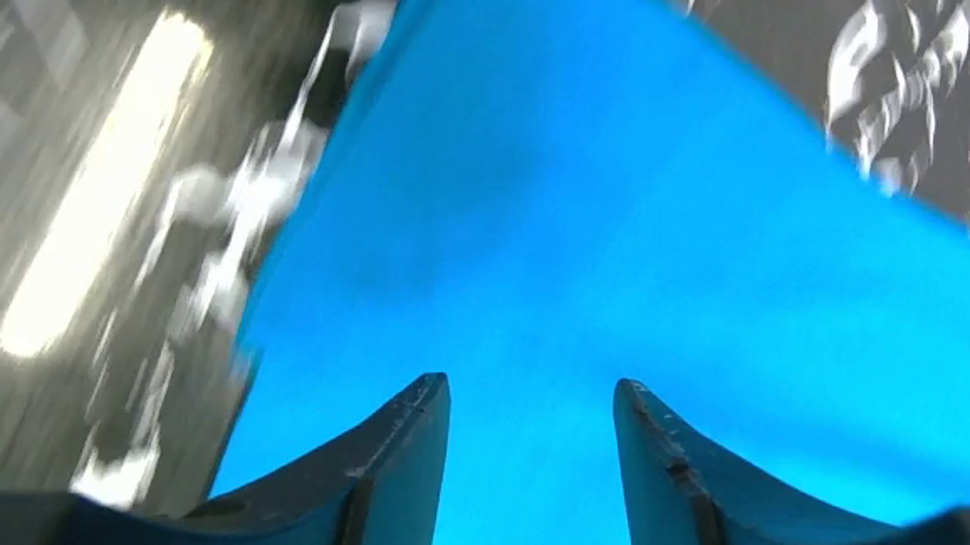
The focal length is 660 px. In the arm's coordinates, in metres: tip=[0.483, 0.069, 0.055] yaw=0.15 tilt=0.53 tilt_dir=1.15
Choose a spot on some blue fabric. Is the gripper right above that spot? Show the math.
Blue fabric: at (564, 200)
Going straight down, the gripper lands at: (491, 325)
Offset right in the image ≈ 0.020 m
Offset up in the image ≈ 0.034 m
Image right, in the arm's axes = (cos(yaw), sin(yaw)) = (cos(0.15), sin(0.15)) = (0.989, 0.149)
Image up, in the arm's axes = (-sin(yaw), cos(yaw)) = (-0.149, 0.989)
Move = offset right · image right + offset up · image up = 0.020 · (0.989, 0.149) + 0.034 · (-0.149, 0.989) = (0.015, 0.037) m
Goal = tip + move = (0.483, 0.069) + (0.015, 0.037) = (0.498, 0.106) m
Length of the move = √(0.015² + 0.037²) = 0.040 m
Lined up (within 0.02 m)? 0.040 ≥ 0.02, so no
